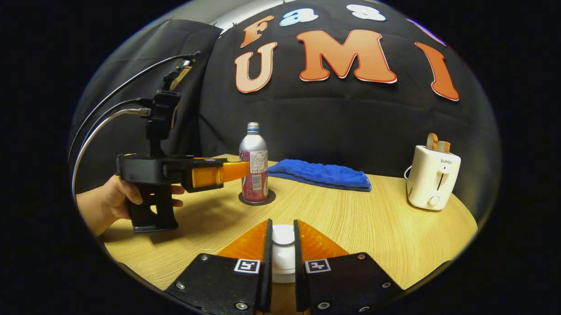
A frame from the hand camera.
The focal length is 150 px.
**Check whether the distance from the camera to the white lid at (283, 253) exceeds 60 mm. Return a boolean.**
true

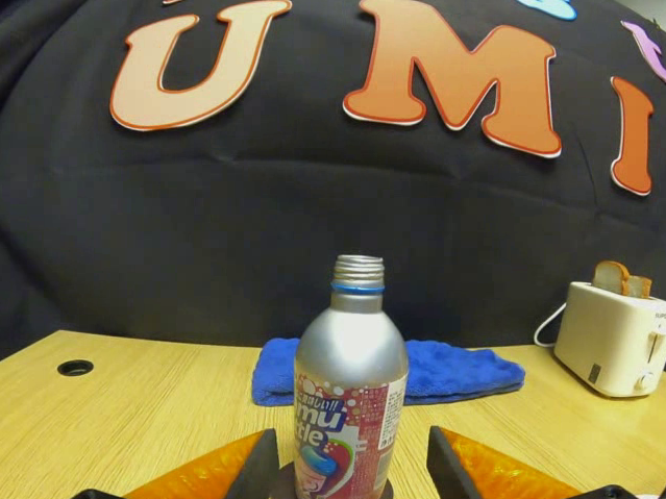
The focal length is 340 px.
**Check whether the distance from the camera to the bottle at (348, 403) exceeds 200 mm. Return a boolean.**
false

